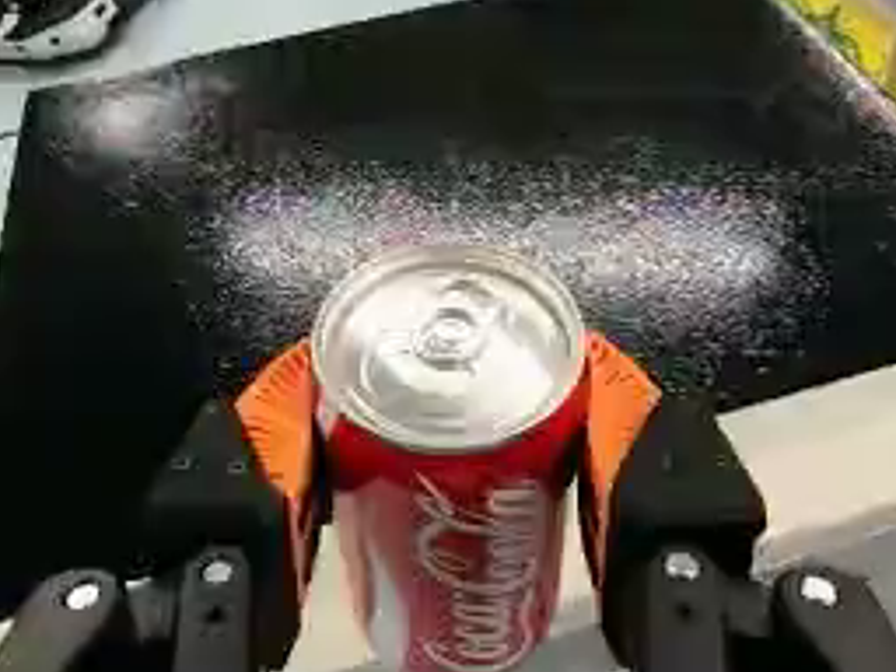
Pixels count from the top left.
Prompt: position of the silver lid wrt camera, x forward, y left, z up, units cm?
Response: (17.0, -0.1, -2.5)

